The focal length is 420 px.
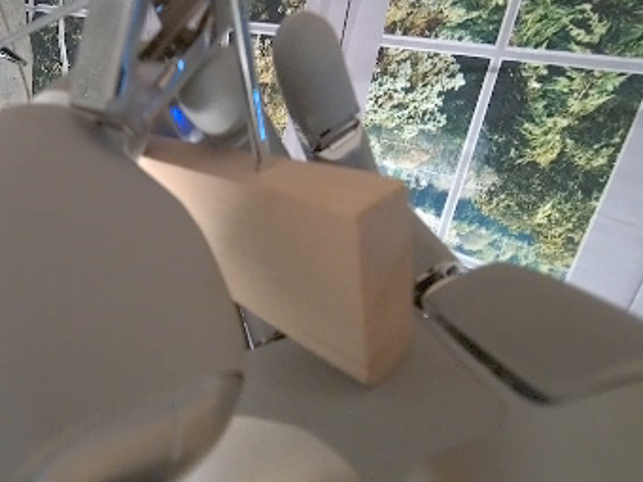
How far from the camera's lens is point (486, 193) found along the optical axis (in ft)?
1.65

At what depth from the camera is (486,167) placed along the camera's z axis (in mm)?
498

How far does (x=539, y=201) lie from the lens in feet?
1.60

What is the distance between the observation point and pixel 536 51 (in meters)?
0.46

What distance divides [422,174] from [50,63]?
74.5cm

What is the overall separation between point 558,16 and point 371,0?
0.17 meters

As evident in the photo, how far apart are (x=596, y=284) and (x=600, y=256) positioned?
0.03 metres

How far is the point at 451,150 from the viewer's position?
50.7cm

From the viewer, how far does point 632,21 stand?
0.44 metres

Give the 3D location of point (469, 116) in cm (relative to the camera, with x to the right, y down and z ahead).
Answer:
(14.7, -12.2, 49.4)

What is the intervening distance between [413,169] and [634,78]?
189 mm

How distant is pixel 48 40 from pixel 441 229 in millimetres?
794

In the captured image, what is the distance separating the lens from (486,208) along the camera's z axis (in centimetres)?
50.5

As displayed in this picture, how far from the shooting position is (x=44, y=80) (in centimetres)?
76.6

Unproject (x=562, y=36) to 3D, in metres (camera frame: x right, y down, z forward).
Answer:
(0.213, -0.175, 0.456)

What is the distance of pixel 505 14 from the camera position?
0.47 m

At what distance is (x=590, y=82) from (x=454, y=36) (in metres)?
0.12

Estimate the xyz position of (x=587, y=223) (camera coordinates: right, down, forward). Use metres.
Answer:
(0.239, -0.016, 0.476)
